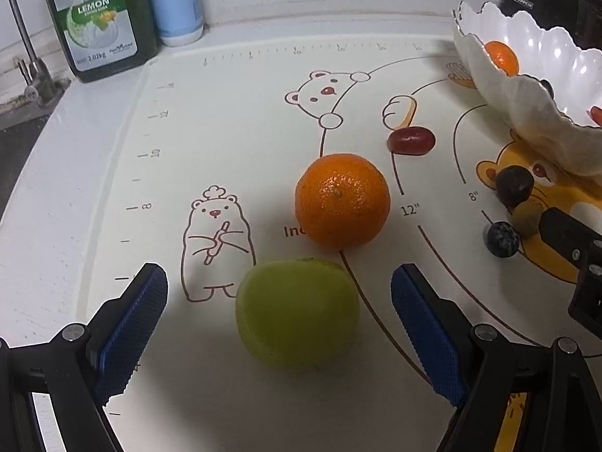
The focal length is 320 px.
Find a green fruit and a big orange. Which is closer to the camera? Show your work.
Green fruit: at (296, 307), depth ≈ 10.2 cm
Big orange: at (342, 196), depth ≈ 14.5 cm
Compare the depths: 10.2 < 14.5
Closer to the camera: green fruit
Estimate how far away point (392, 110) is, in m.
0.250
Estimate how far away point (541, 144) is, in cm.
18.3
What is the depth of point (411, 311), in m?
0.093
